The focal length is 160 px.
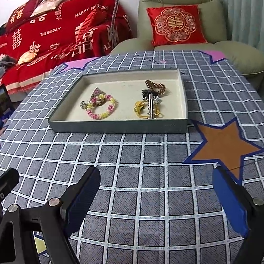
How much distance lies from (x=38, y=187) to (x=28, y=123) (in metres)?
0.225

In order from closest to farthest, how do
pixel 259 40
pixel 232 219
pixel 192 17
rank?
pixel 232 219
pixel 259 40
pixel 192 17

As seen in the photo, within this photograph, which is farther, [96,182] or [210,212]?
[210,212]

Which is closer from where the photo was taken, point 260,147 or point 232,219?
point 232,219

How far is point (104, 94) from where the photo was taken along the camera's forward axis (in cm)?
41.1

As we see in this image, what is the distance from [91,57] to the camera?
105.6 cm

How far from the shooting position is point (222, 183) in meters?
0.087

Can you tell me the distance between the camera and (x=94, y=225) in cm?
19.6

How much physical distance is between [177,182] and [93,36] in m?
1.069

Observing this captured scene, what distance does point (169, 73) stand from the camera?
41.7cm

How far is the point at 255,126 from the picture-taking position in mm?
266

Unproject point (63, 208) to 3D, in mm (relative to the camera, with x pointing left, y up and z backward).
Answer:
(36, -39, -72)

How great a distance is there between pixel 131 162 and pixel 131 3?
1.820 metres

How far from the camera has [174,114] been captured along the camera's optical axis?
12.73 inches

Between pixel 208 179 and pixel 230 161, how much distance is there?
0.174ft

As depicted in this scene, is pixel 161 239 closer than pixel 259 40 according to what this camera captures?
Yes

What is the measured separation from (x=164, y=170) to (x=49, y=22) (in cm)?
204.3

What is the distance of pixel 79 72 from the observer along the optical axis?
58.0 cm

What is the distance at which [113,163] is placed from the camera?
0.876ft

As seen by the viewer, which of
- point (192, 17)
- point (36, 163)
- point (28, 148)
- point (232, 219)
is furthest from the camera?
point (192, 17)

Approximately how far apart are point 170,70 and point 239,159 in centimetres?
29.4

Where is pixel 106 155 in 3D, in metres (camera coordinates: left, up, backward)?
(0.045, -0.041, -0.280)

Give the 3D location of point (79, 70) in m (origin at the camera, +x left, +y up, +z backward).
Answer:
(0.221, 0.246, -0.598)
